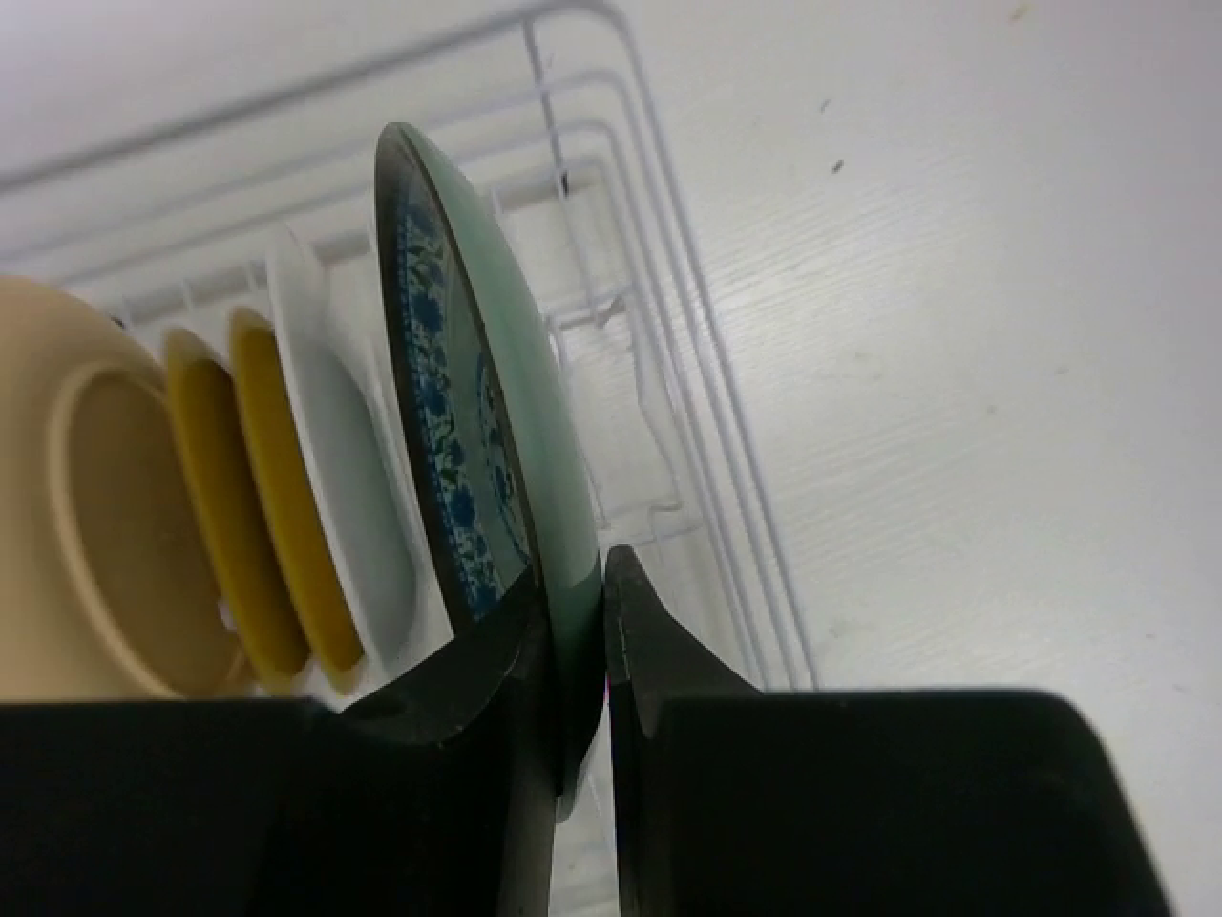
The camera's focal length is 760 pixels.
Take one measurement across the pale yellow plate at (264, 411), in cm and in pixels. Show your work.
Physical size ≈ 12.8 cm
Edges: (237, 312), (344, 691)
Size in the image = sqrt((344 - 237)^2 + (691 - 312)^2) = 394 px
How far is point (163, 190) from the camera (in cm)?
36.4
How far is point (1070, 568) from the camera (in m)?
0.352
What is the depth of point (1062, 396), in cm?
35.1
